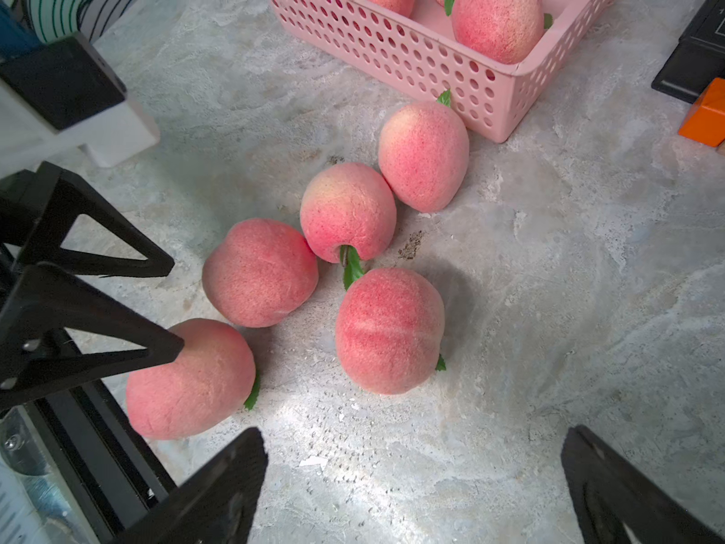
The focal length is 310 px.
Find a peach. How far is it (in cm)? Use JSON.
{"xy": [390, 316], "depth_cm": 18.1}
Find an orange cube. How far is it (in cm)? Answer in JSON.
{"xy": [716, 116], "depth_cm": 22.7}
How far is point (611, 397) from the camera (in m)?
0.211
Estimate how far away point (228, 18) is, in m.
0.412
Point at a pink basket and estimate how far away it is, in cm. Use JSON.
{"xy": [408, 51], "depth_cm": 25.9}
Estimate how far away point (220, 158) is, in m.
0.337
